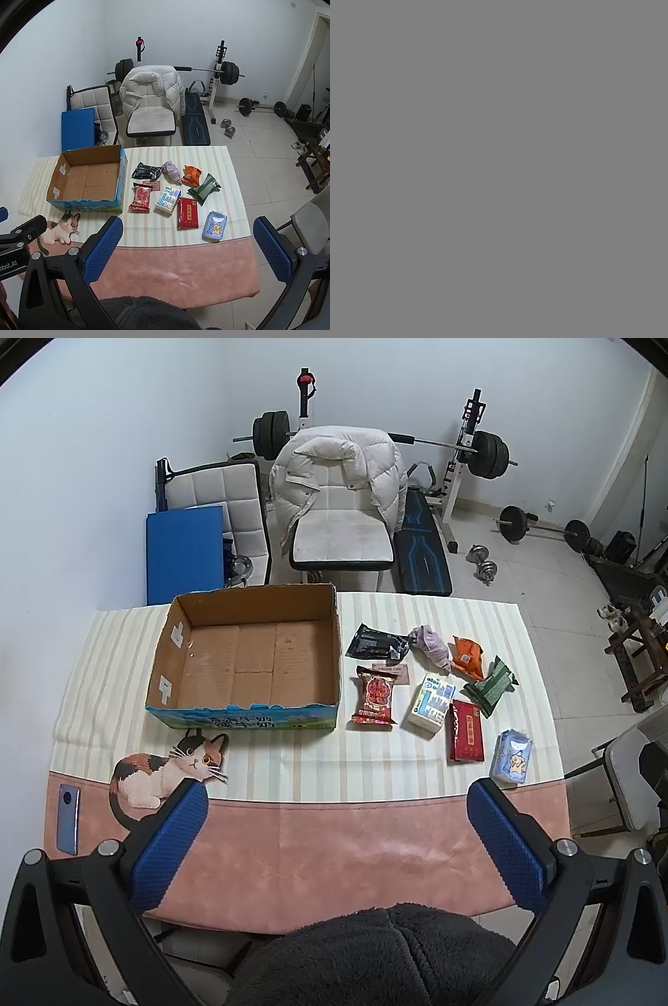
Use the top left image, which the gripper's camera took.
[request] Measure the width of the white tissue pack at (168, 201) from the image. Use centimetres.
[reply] About 6.3 centimetres.
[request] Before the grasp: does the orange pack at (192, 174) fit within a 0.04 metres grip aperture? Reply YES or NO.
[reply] NO.
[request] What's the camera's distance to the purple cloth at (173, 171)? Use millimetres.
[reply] Depth: 638 millimetres.
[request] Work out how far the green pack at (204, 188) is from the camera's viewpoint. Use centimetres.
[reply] 61.6 centimetres or so.
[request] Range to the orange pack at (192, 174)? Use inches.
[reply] Roughly 25.1 inches from the viewpoint.
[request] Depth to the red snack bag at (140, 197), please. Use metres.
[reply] The red snack bag at (140, 197) sits about 0.580 metres away.
